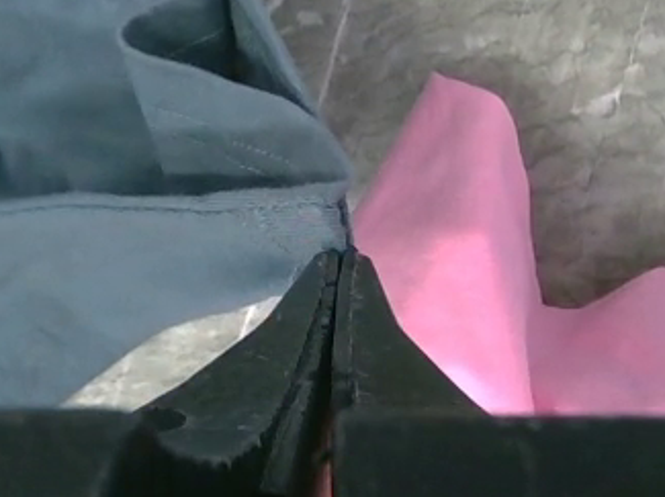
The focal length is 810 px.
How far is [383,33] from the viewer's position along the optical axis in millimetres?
275

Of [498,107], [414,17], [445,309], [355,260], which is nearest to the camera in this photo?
[355,260]

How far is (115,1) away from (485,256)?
6.64 inches

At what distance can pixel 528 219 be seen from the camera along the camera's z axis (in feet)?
0.851

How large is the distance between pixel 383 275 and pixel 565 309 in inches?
3.74

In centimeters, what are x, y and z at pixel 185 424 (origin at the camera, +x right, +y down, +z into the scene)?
(-1.3, 1.6, 7.6)

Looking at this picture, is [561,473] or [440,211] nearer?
[561,473]

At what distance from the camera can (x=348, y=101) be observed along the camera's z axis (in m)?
0.285

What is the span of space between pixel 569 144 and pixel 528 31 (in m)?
0.042

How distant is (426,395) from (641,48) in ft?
0.709

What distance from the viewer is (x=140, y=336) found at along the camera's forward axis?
33.0cm

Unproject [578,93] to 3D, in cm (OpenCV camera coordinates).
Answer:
(8.4, -5.3, 27.0)

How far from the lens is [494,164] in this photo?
0.243 m

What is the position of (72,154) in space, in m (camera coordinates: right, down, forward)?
(-0.103, -0.038, 0.322)

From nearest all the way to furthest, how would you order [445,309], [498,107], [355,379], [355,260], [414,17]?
[355,379] → [355,260] → [445,309] → [498,107] → [414,17]

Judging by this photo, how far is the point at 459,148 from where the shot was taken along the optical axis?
0.249 m

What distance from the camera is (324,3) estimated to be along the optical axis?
0.901 feet

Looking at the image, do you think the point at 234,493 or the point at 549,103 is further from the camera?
the point at 549,103

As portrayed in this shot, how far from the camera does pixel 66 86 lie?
0.310 meters

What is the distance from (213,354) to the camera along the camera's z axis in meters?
0.328

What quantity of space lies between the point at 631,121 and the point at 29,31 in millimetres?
227

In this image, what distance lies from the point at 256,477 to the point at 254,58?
9.41 inches
